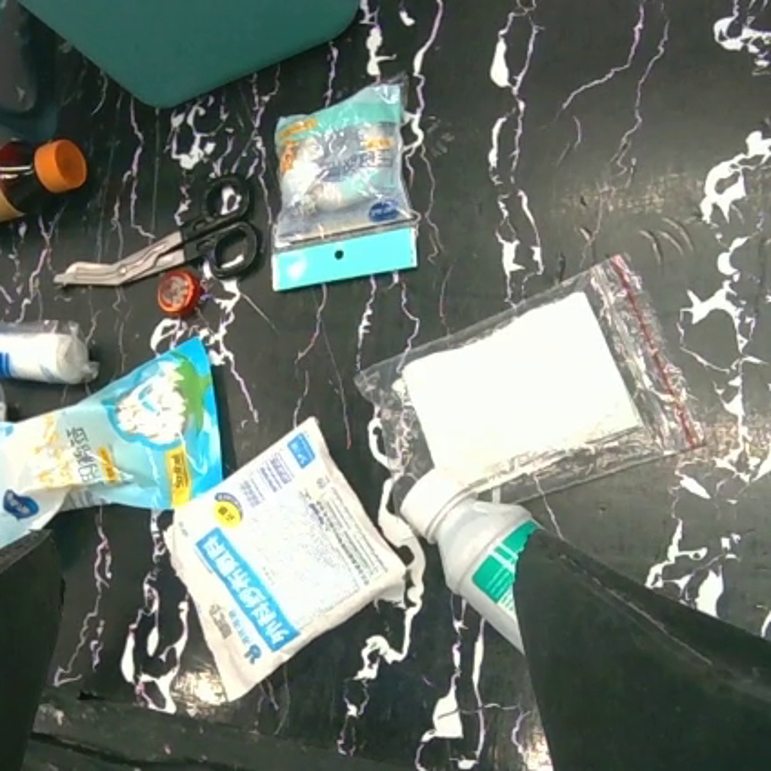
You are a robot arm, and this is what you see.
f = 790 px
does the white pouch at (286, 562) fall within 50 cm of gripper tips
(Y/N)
Y
